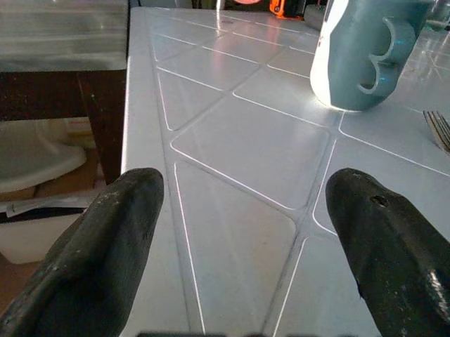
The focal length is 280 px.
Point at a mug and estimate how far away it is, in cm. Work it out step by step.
Position in the image: (368, 38)
Edge pixels: (319, 37), (406, 59)
Span in pixels = √((406 − 319)² + (59 − 37)²) = 90 px
Actual span ≈ 7.0 cm
Depth = focal length × actual span ÷ span in pixels = 280 × 7.0 ÷ 90 = 21.8 cm
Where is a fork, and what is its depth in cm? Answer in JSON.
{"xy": [436, 122], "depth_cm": 25.2}
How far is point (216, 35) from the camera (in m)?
0.450
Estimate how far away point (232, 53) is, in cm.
38.0
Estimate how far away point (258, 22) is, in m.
0.555
